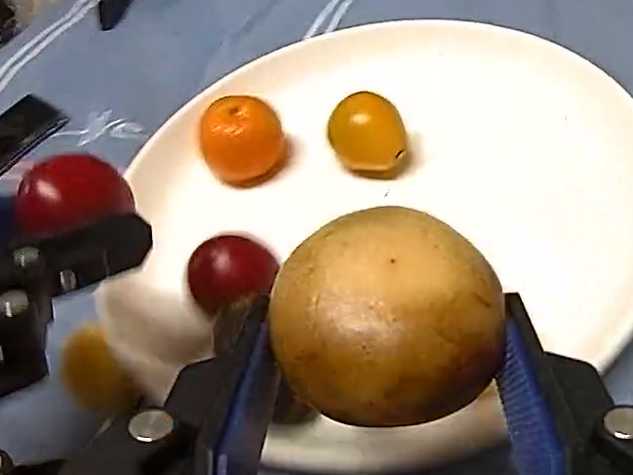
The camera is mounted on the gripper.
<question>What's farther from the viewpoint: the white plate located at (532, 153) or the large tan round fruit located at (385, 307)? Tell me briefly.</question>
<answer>The farther one is the white plate.</answer>
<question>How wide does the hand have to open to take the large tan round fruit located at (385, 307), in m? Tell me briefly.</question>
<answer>About 0.043 meters across.</answer>
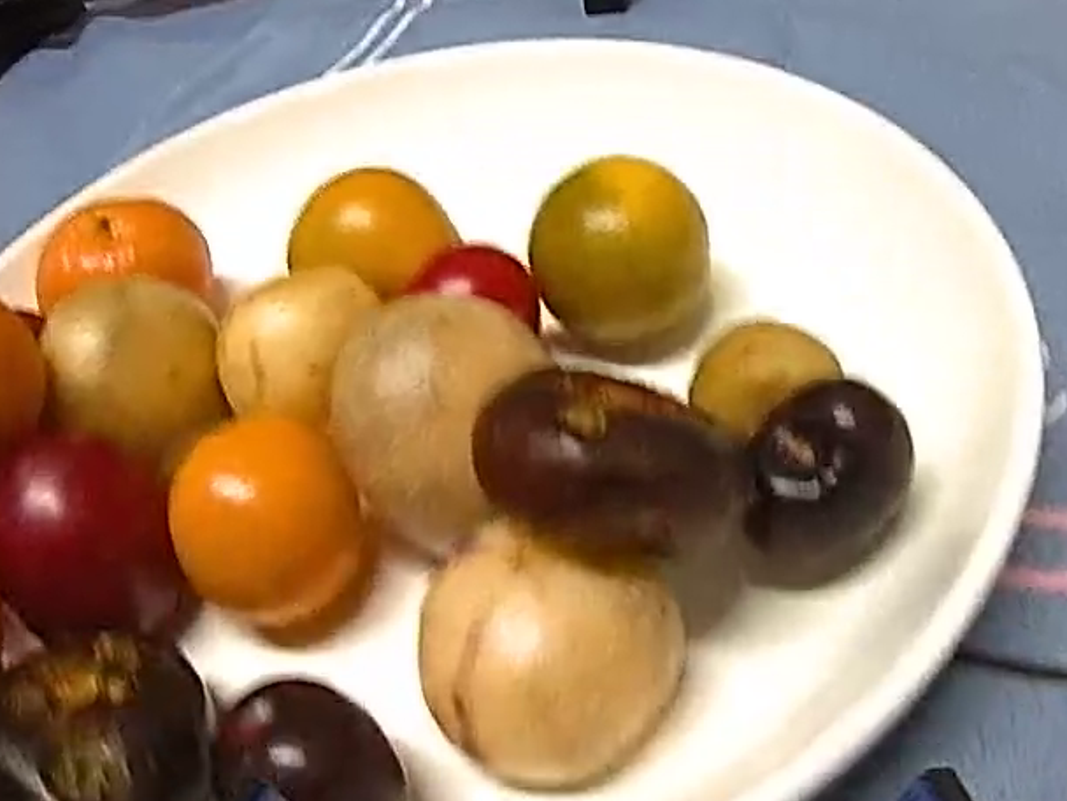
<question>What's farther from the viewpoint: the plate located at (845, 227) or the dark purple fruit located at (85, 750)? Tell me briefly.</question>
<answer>The farther one is the plate.</answer>
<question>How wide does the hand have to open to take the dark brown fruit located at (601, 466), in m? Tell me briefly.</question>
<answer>About 0.024 meters across.</answer>
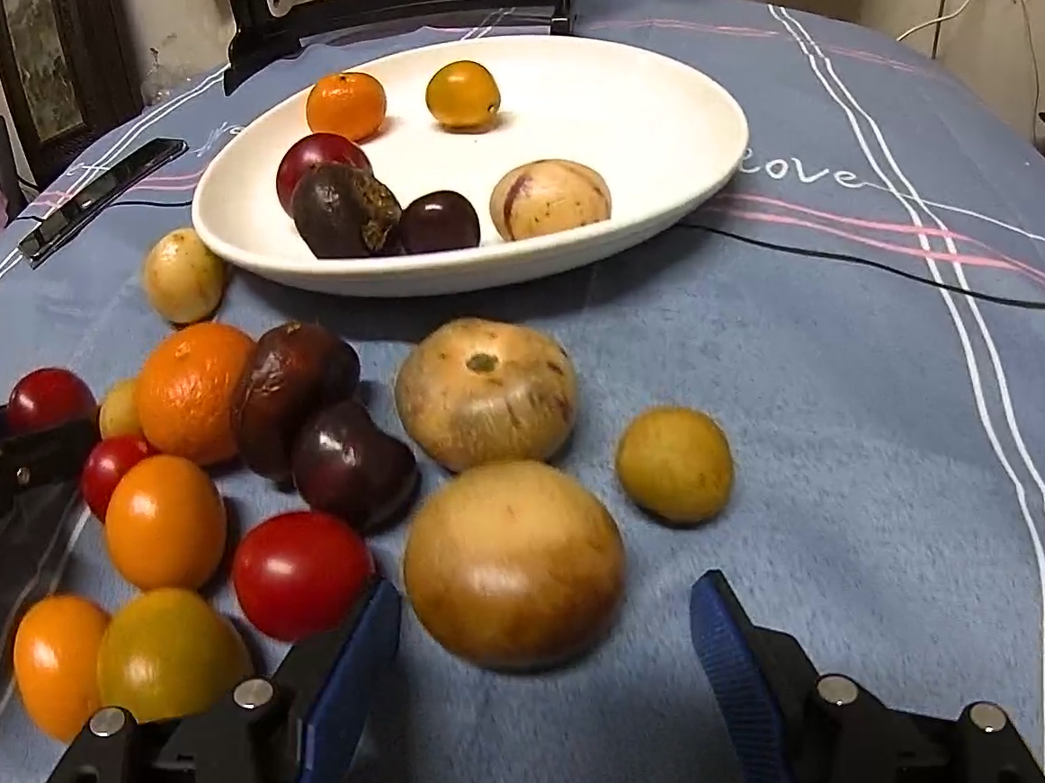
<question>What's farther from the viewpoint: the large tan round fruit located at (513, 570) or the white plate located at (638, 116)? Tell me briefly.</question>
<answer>The farther one is the white plate.</answer>
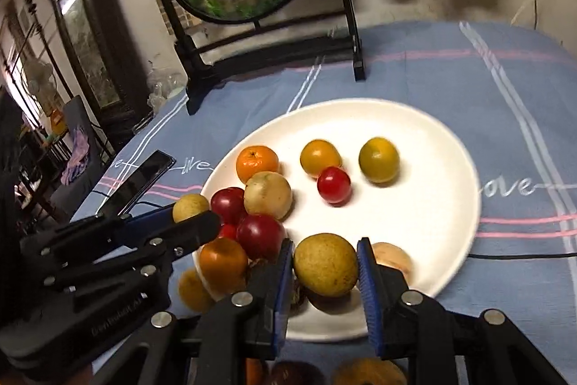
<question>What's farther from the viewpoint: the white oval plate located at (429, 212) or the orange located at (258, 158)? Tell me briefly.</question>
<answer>The farther one is the orange.</answer>
